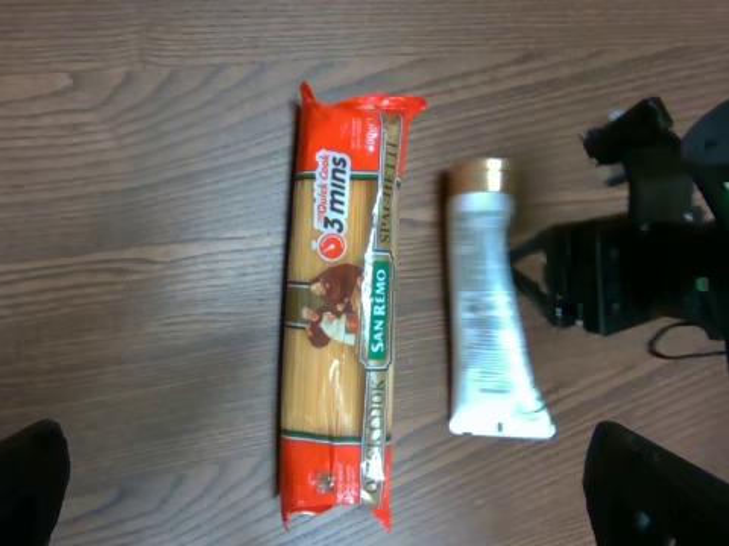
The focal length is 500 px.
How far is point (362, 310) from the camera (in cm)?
33.3
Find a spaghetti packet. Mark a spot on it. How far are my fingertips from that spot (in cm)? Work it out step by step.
Where the fingertips would meet: at (312, 448), depth ~ 9.5 cm
Spaghetti packet: at (337, 349), depth ~ 33.4 cm
Forward = object depth - fingertip depth = 33.4 - 9.5 = 23.9 cm
Right of the fingertips ~ 1.4 cm
Down from the fingertips ~ 1.7 cm
Distance = sqrt(forward**2 + right**2 + down**2) = sqrt(23.9**2 + 1.4**2 + 1.7**2) = 24.0 cm
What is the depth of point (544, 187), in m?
0.419
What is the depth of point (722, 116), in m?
0.212
